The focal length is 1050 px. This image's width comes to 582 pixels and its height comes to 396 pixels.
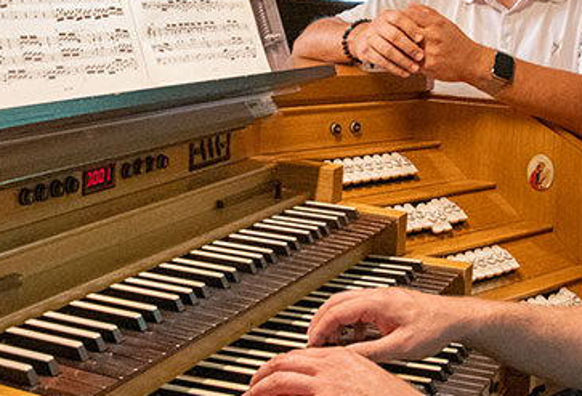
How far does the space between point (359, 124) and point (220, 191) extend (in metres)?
0.83

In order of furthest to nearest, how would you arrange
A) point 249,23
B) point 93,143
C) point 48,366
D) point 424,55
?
point 424,55 → point 249,23 → point 93,143 → point 48,366

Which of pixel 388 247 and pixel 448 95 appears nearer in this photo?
pixel 388 247

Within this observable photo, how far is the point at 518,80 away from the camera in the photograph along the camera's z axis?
2.77m

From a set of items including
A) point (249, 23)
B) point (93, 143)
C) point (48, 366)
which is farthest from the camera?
point (249, 23)

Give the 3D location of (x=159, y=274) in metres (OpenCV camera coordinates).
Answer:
(-0.20, 0.12, 1.66)

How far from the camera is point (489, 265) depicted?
8.42 feet

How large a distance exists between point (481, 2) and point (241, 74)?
1711 mm

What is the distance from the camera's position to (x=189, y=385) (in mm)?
1444

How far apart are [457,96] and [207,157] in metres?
1.14

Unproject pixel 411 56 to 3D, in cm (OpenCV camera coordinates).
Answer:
(32, -38, 275)

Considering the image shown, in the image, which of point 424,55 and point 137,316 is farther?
point 424,55

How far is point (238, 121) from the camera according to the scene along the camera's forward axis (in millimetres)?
2027

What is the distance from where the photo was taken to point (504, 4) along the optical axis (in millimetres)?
3372

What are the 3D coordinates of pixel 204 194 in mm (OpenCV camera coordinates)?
(-159, -7, 1959)

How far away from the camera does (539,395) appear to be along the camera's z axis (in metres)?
2.35

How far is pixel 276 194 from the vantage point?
2.23 meters

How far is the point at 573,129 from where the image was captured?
284cm

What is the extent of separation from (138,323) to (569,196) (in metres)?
1.68

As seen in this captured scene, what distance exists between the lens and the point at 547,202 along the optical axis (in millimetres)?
2857

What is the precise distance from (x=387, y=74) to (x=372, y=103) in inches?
4.2

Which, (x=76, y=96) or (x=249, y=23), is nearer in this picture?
(x=76, y=96)

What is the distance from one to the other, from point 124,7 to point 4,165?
1.12 ft
